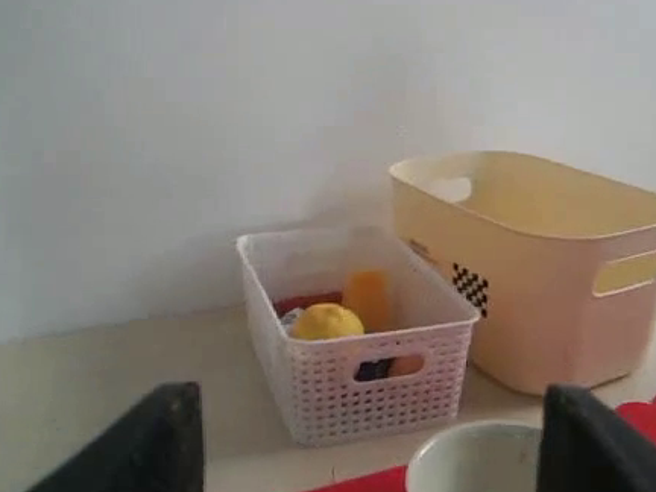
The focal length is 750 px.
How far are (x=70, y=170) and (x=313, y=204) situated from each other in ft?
0.726

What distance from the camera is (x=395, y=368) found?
526 millimetres

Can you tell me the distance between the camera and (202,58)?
640mm

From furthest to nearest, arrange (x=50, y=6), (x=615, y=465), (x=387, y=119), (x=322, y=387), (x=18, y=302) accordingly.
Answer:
1. (x=387, y=119)
2. (x=18, y=302)
3. (x=50, y=6)
4. (x=322, y=387)
5. (x=615, y=465)

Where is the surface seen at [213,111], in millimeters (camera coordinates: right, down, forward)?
(-100, -118, 660)

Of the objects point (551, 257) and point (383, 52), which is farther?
point (383, 52)

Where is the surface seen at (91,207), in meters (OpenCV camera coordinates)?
(-0.201, -0.033, 0.654)

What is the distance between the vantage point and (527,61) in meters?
0.760

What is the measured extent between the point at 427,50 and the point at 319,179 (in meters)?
0.162

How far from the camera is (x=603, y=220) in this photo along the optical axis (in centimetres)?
66.1

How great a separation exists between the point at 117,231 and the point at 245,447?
243 millimetres

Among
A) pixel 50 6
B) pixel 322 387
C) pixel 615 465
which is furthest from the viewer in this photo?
pixel 50 6

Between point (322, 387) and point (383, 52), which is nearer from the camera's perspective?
point (322, 387)

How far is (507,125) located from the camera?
0.780m

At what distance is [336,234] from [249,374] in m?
0.156

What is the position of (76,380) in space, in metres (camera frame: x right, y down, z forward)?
(-0.201, 0.108, 0.617)

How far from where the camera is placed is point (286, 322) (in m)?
0.599

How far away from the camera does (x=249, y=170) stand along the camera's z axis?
2.275 ft

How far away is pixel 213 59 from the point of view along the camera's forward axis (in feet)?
2.110

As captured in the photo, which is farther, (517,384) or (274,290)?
(274,290)

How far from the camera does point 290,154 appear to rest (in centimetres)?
70.3

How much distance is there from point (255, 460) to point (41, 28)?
1.191 ft

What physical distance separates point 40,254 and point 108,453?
60.1cm
